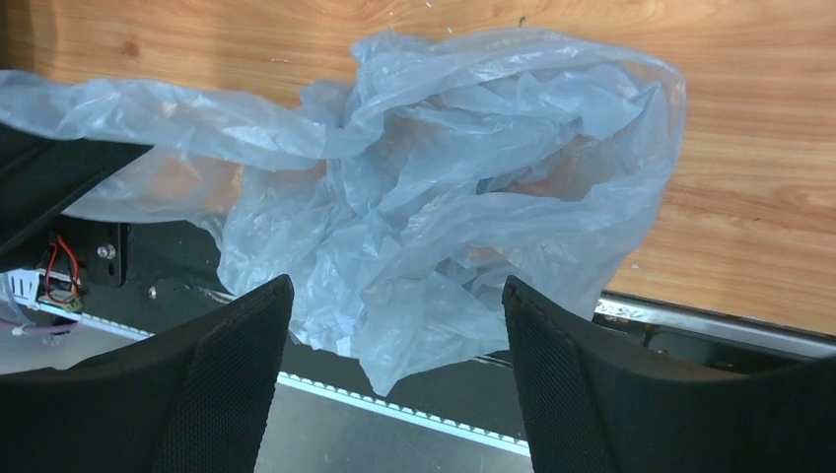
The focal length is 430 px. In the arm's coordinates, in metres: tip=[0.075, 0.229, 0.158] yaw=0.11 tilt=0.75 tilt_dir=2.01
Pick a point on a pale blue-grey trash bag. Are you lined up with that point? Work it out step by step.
Pale blue-grey trash bag: at (451, 174)
Where the gripper would land if it went straight down: (434, 257)
Gap right in the image ≈ 0.002 m
Gap up in the image ≈ 0.038 m
Image right, in the arm's axes = (cos(yaw), sin(yaw)) = (cos(0.11), sin(0.11)) = (0.994, 0.110)
Image up, in the arm's axes = (-sin(yaw), cos(yaw)) = (-0.110, 0.994)
Move = gap right · image right + gap up · image up = 0.002 · (0.994, 0.110) + 0.038 · (-0.110, 0.994) = (-0.002, 0.038) m
Goal = tip + move = (0.075, 0.229) + (-0.002, 0.038) = (0.073, 0.267) m
Length of the move = √((-0.002)² + 0.038²) = 0.038 m
Lined up (within 0.02 m)? 0.038 ≥ 0.02, so no
